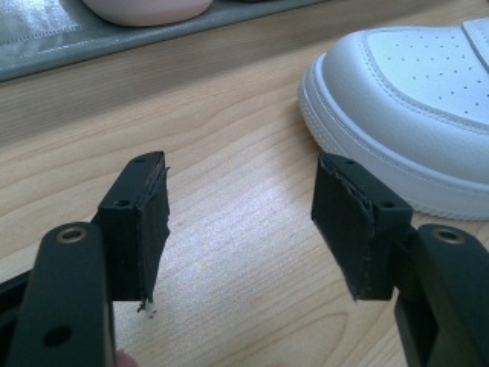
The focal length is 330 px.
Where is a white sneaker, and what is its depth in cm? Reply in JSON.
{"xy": [420, 97], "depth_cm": 15.4}
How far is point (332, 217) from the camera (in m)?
0.099
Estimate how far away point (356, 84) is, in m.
0.162
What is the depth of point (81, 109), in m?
0.184
